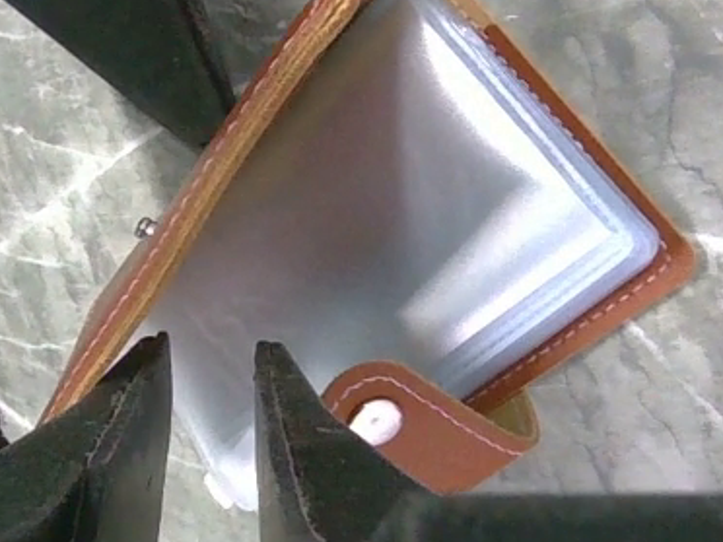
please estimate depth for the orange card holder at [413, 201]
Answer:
About 5.7 inches.
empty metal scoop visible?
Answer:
No.
